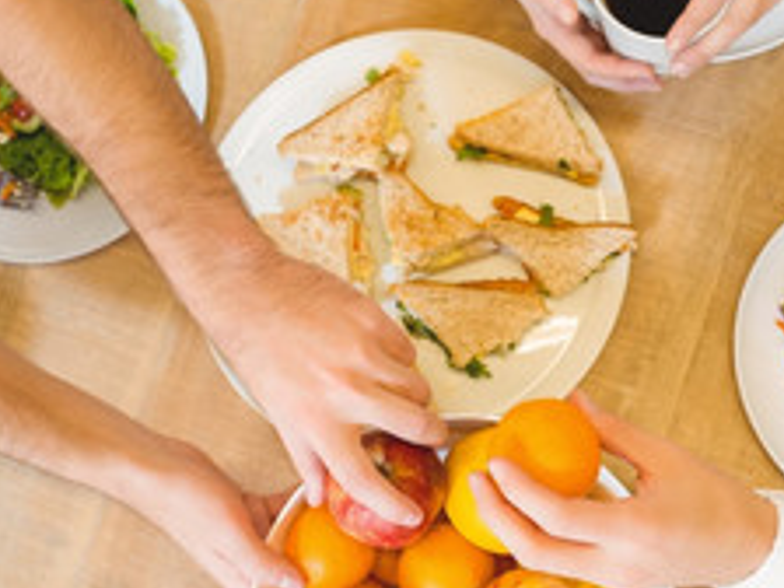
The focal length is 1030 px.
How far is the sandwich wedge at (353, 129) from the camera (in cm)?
108.4
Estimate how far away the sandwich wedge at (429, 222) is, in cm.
107.5
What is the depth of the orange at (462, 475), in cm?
87.5
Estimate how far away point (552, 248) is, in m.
1.062
